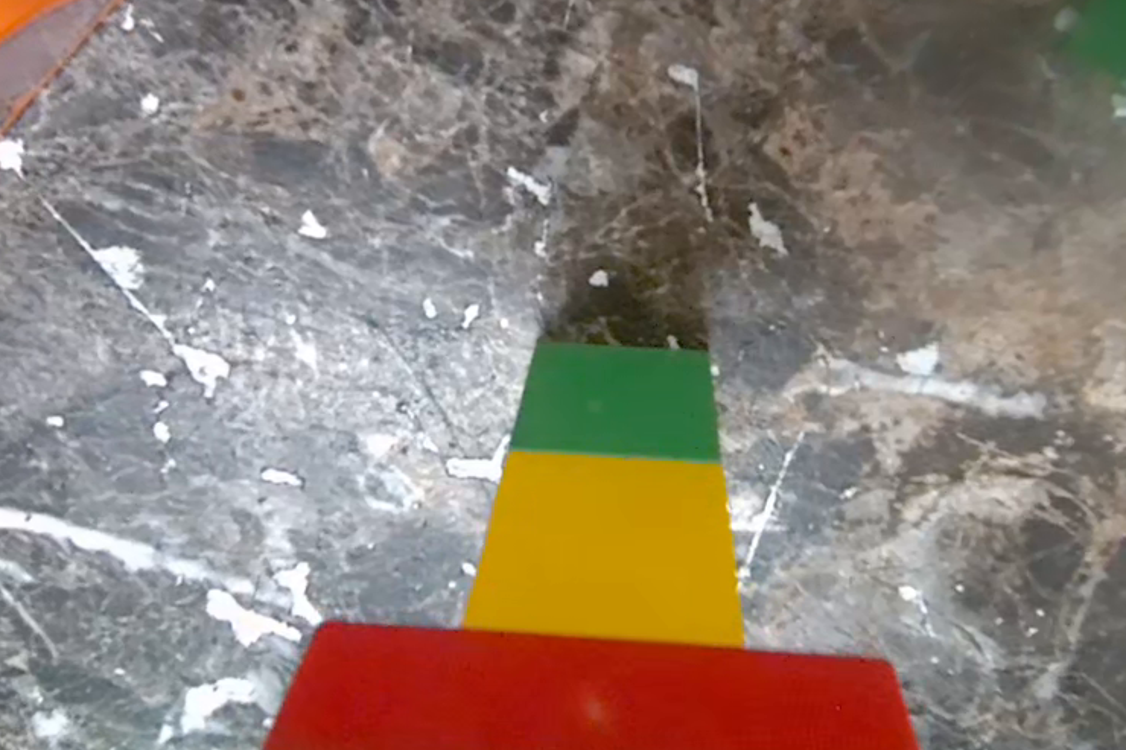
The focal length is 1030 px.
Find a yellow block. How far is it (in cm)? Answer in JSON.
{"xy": [610, 560], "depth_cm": 12.8}
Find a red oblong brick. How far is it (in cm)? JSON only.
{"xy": [632, 712], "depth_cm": 10.1}
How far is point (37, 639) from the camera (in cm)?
21.4
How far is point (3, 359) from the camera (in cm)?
19.4
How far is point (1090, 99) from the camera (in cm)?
16.6
